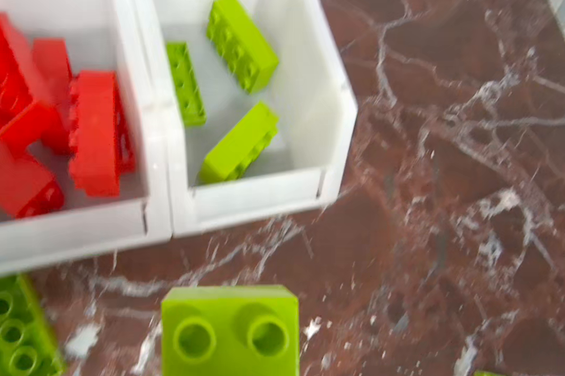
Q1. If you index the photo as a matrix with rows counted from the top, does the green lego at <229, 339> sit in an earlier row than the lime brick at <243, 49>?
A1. No.

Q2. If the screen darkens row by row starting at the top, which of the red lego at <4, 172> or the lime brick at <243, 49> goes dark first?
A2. The lime brick.

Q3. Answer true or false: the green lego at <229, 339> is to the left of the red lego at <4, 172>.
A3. False.

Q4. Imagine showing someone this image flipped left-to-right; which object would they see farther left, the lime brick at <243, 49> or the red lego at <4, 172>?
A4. The lime brick.

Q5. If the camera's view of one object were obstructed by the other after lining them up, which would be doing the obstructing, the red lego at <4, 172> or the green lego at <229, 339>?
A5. The green lego.

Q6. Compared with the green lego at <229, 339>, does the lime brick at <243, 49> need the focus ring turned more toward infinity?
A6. Yes.

